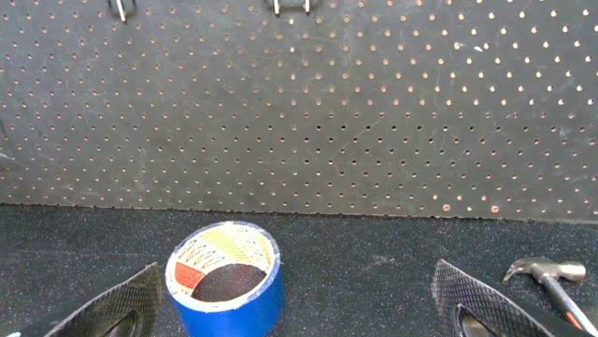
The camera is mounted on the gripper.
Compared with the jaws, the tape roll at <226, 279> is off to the left.
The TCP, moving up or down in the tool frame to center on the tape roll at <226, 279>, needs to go 148 mm down.
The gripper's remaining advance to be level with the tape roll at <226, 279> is 127 mm.
